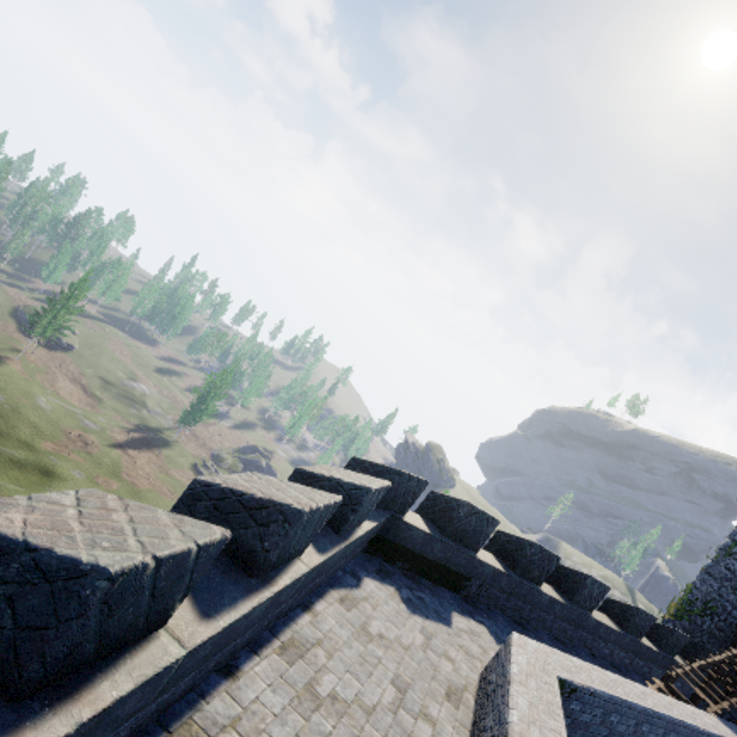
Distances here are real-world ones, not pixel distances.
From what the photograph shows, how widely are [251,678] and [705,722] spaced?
1385 cm

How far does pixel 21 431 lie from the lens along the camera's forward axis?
66.5m

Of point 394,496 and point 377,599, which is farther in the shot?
point 394,496

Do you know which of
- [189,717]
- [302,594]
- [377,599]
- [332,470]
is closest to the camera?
[189,717]

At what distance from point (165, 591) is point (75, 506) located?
0.89 m

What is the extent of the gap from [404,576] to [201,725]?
7478 mm

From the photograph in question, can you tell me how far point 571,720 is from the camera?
9.81 m

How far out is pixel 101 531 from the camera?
3659 millimetres

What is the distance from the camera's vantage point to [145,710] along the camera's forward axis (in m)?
4.35

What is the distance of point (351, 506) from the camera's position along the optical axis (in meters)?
8.54

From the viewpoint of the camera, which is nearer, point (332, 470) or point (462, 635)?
point (332, 470)

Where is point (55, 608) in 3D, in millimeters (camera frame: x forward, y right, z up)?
(3126, -1685, -1327)

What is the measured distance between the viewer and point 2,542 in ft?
10.7

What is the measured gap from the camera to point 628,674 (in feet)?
55.8

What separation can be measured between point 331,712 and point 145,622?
3515 mm

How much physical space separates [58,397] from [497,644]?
3274 inches

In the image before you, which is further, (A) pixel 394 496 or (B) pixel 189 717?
(A) pixel 394 496

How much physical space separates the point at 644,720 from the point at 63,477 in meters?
63.8

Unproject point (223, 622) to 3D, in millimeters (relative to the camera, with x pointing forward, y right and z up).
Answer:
(4882, -1249, -2264)

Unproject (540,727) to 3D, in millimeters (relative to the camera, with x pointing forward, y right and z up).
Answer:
(6864, 2327, -4853)

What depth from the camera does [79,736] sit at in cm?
334

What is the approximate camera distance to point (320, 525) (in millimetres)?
6852

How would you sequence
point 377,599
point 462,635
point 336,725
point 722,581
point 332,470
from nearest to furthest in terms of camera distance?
point 336,725
point 332,470
point 377,599
point 462,635
point 722,581
